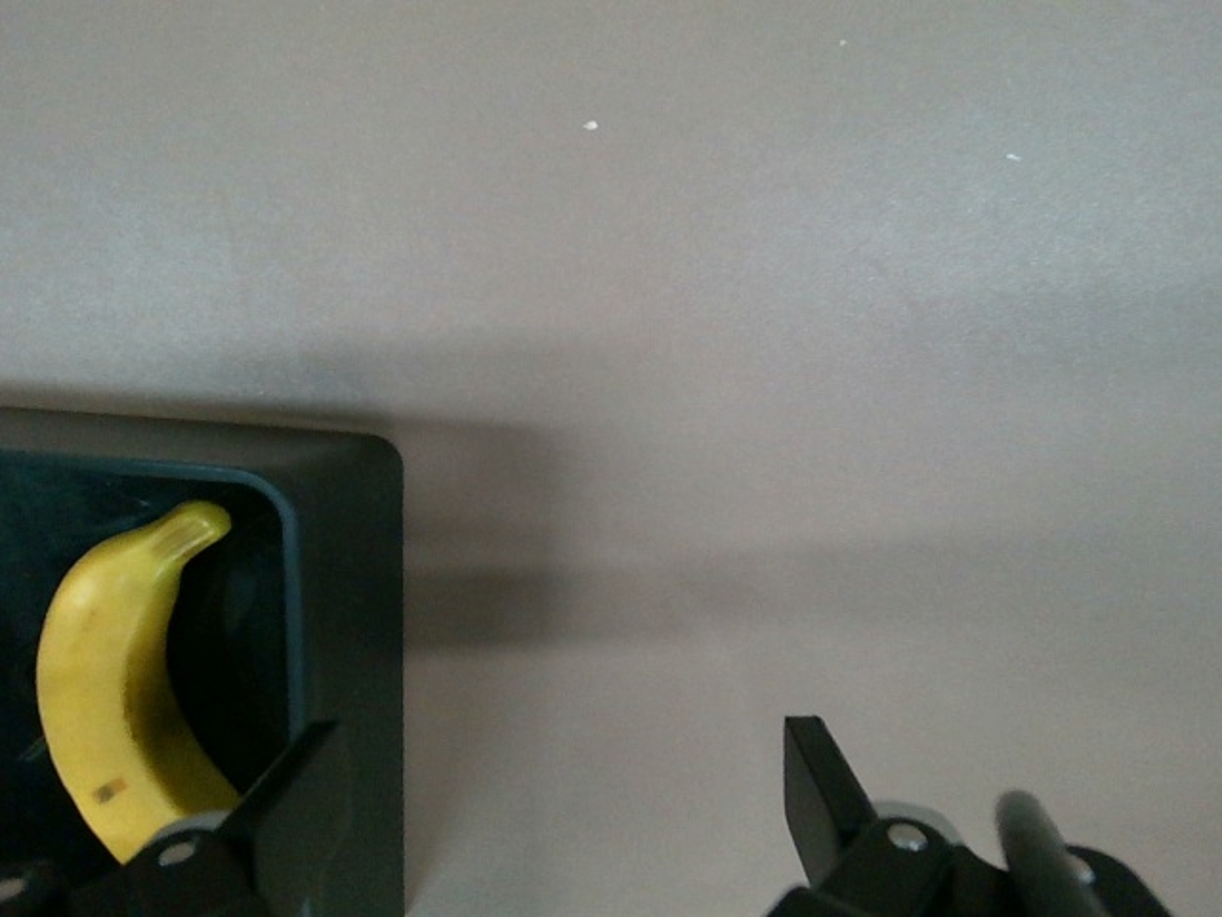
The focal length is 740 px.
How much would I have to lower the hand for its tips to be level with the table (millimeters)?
112 millimeters
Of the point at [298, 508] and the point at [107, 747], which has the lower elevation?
the point at [107, 747]
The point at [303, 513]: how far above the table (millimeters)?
95 millimeters
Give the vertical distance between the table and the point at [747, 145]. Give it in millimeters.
0 millimeters
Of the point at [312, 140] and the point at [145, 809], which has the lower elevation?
the point at [312, 140]
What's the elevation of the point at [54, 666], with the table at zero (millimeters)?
42 millimeters
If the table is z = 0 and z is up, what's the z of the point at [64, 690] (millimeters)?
43 millimeters
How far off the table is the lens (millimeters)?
259 millimeters
